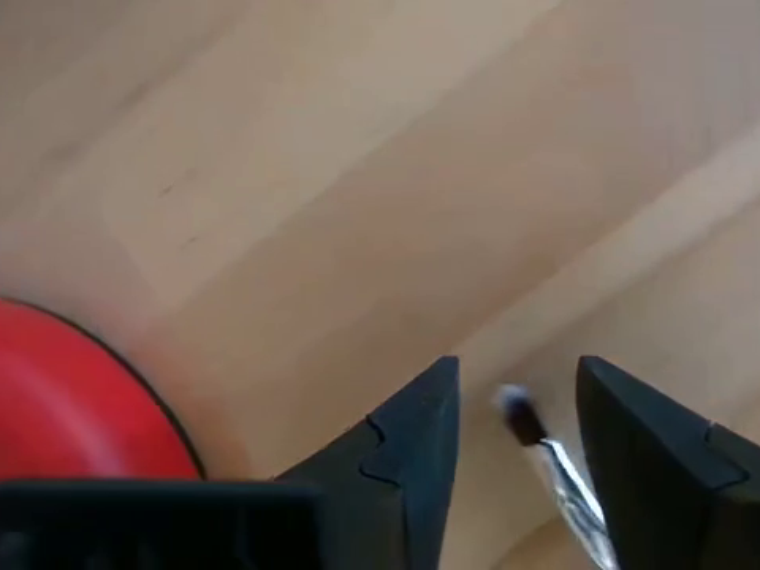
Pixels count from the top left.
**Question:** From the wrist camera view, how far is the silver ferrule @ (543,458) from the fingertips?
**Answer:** 0.7 in

